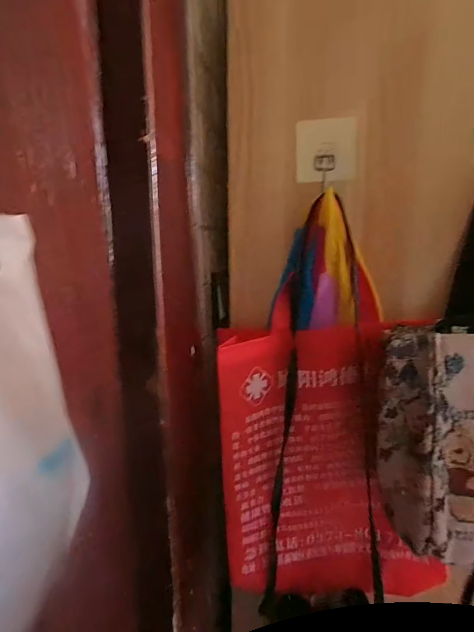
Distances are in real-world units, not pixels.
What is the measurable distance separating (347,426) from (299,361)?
0.110 metres

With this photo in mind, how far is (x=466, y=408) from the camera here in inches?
14.57

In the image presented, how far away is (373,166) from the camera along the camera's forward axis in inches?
16.65

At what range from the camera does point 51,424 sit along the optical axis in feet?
0.402

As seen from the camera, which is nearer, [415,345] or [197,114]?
[415,345]

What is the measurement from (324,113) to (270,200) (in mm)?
113

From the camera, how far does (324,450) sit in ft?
1.579

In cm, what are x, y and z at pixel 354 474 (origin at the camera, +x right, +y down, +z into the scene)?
(15.4, 20.8, 48.1)

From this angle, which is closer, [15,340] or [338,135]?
[15,340]

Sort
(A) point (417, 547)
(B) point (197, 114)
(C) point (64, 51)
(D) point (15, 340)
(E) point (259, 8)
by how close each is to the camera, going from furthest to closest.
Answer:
(B) point (197, 114) → (E) point (259, 8) → (A) point (417, 547) → (C) point (64, 51) → (D) point (15, 340)

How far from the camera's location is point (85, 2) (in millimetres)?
263

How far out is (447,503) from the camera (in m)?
0.363

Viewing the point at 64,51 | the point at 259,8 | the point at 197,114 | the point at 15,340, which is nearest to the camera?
the point at 15,340

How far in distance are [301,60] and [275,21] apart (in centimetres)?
5.0

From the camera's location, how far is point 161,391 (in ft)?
1.098

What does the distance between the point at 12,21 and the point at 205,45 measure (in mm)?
318

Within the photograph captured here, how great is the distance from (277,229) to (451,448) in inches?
12.00

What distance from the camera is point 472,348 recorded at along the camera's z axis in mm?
377

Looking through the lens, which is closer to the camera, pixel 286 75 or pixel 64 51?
pixel 64 51

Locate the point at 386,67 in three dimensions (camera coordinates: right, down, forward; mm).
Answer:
(165, -274, 404)

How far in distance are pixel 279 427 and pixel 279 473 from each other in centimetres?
6.0

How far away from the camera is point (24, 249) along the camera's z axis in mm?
116

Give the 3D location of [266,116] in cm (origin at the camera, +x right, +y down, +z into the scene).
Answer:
(3.5, -23.2, 42.7)
